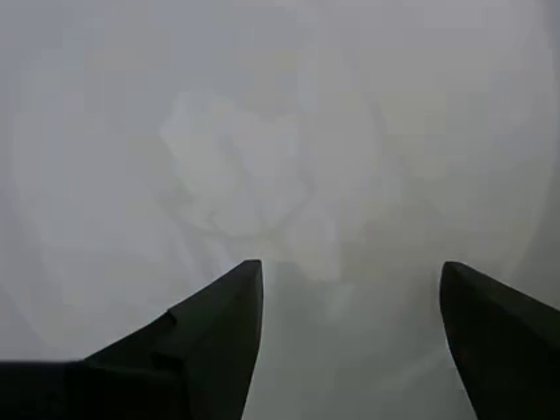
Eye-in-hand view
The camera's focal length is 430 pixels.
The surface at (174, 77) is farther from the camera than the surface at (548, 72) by 0.03 meters.
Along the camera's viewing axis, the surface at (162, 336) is 0.07 meters out.
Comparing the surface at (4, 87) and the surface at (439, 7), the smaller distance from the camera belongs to the surface at (439, 7).
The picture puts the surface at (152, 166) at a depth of 0.15 meters.
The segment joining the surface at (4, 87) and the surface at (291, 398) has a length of 0.16 meters.
